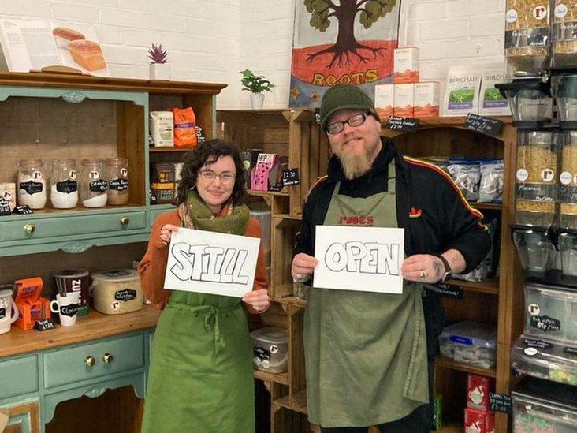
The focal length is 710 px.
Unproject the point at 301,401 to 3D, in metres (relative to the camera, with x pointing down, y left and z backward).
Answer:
(0.84, -0.06, -3.24)

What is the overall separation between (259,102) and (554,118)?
64.3 inches

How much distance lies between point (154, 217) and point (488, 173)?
1.54 m

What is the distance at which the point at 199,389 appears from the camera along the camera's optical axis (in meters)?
2.61

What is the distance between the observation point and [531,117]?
8.01 feet

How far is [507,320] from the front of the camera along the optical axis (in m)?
2.69

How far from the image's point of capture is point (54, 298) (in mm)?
3282

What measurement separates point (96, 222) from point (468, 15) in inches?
74.5

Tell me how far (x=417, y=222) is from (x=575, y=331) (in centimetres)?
70

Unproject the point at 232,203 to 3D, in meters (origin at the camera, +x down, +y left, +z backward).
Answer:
(-0.05, 0.21, -2.68)

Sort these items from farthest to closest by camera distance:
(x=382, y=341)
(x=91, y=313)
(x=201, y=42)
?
(x=201, y=42)
(x=91, y=313)
(x=382, y=341)

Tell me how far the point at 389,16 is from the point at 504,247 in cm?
135

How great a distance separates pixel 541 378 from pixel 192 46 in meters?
2.45

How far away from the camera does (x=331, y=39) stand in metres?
3.65

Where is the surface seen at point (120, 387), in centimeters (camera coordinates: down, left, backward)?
(86, 84, -355)

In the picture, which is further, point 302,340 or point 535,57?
point 302,340

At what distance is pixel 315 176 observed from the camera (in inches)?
129

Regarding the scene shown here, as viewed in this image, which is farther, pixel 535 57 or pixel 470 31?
pixel 470 31

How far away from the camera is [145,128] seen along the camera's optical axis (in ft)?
10.9

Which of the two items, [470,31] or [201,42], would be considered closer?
[470,31]

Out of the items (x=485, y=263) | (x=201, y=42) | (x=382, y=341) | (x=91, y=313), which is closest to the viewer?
(x=382, y=341)

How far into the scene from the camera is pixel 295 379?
330 cm

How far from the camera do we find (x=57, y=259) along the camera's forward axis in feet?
11.2
